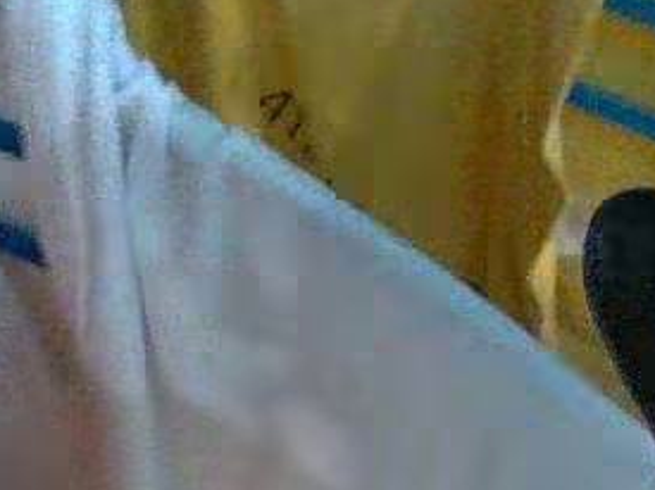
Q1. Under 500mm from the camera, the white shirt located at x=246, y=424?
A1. Yes

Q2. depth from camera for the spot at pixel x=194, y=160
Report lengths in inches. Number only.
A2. 8.9

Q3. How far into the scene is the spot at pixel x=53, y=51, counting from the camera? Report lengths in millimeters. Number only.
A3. 218

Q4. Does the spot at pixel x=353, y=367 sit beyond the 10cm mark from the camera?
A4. Yes

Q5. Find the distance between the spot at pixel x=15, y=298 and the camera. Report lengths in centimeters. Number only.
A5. 26.3

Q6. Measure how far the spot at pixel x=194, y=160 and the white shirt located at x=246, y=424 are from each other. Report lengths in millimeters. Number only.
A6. 76

